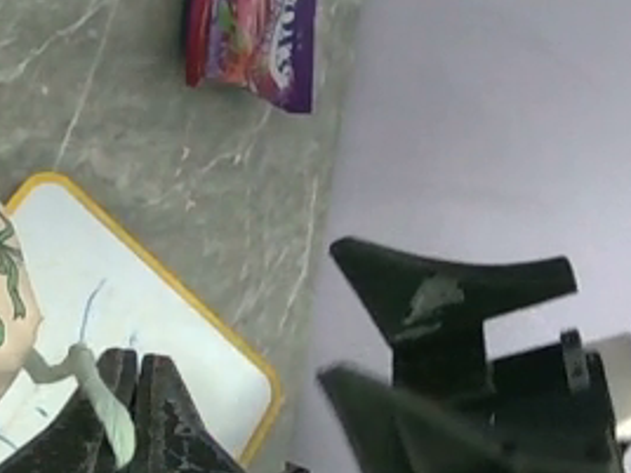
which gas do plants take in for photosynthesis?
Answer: carbon dioxide
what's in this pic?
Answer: A wrist camera view of a grey marbled surface with a shiny pink and purple packet, a yellow-edged white board and dark gripper parts.
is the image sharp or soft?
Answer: soft, a bit blurry
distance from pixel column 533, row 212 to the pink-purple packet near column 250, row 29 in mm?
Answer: 361mm.
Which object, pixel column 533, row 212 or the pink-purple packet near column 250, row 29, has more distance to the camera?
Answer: Pixel column 533, row 212.
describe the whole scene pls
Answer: A grey, white-veined surface fills the left side, with a colourful packet at the top and a white board with a yellow border and blue marks lower down. A pale object with green markings sits at the left edge, next to a pale green curved piece and something dark. Black gripper parts stick into view at the lower right against a plain pale lilac area.
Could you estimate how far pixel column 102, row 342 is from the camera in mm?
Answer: 513mm.
